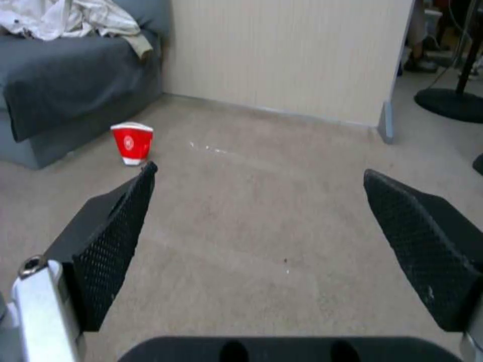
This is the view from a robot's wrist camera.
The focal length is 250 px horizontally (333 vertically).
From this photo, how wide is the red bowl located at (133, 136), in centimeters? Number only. 13.0
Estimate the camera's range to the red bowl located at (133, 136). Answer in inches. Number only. 33.8
